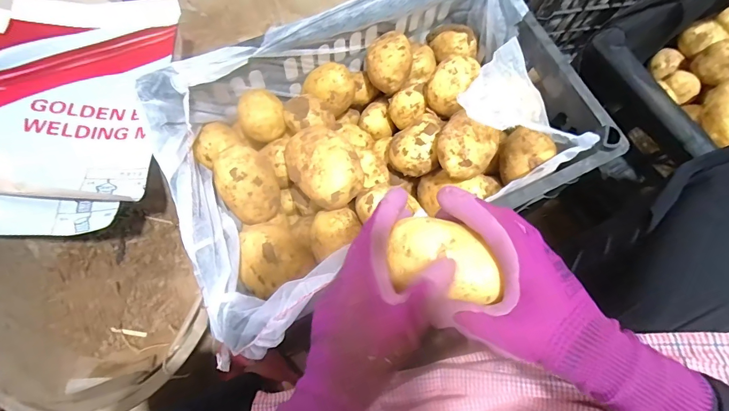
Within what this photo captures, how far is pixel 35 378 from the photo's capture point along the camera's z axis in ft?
1.691

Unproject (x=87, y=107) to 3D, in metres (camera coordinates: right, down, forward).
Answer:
(-0.435, -0.153, 0.599)

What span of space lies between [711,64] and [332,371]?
0.734 metres

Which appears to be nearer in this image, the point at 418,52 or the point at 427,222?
the point at 427,222

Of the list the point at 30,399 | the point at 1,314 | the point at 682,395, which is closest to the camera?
the point at 682,395

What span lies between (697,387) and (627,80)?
376 millimetres

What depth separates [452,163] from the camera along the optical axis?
455 millimetres

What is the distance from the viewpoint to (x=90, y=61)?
643mm

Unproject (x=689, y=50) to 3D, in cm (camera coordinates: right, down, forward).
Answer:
(54.1, -25.7, 63.5)

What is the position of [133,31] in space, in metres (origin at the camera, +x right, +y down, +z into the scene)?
(-0.406, -0.305, 0.672)

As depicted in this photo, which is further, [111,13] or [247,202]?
[111,13]

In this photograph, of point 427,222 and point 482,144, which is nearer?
point 427,222

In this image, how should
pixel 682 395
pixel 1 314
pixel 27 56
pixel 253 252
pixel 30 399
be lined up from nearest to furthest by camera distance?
pixel 682 395, pixel 253 252, pixel 30 399, pixel 1 314, pixel 27 56

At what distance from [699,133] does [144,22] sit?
841 mm

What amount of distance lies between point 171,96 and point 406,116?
30.1cm

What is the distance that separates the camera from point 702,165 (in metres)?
0.362

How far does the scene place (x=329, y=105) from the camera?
0.536 metres

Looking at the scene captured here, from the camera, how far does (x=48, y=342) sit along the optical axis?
0.586m

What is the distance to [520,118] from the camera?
49.1 cm

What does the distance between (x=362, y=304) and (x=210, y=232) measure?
229mm

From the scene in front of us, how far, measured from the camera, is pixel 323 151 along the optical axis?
44.9cm

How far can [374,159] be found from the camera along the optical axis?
493 mm

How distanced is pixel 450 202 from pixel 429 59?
36.3 centimetres
